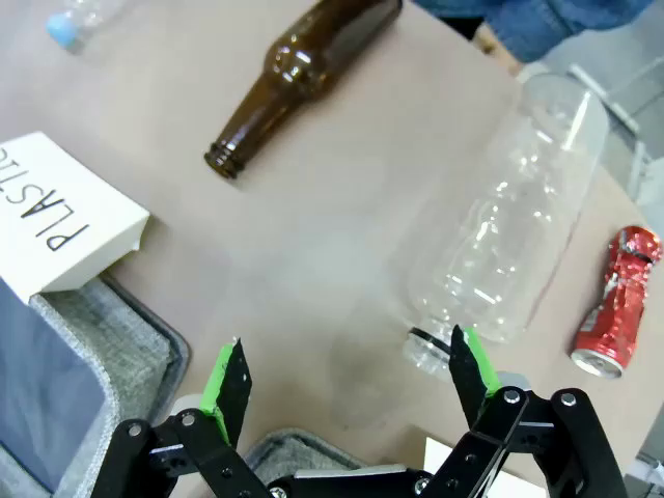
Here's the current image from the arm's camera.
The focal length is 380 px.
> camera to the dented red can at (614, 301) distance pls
24.5 cm
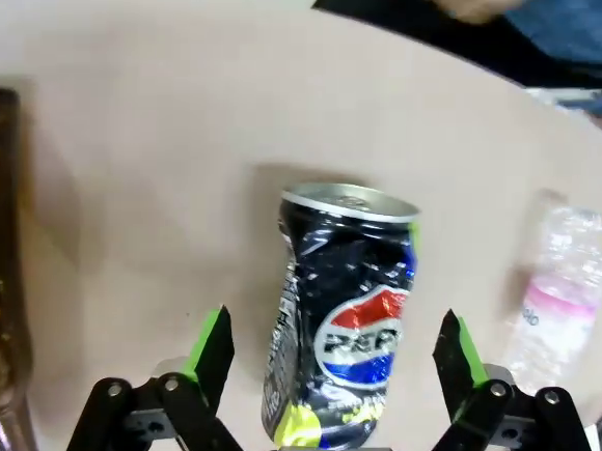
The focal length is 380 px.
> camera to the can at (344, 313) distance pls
12.6 cm
